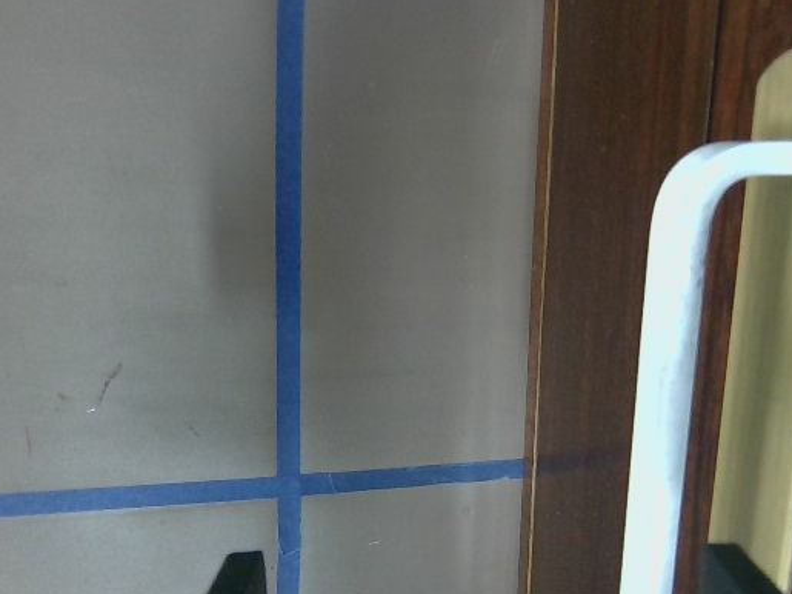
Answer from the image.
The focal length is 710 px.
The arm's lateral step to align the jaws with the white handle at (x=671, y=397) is 4.4cm right.
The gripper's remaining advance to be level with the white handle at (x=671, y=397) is 0.7cm.
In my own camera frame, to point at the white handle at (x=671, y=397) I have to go up.
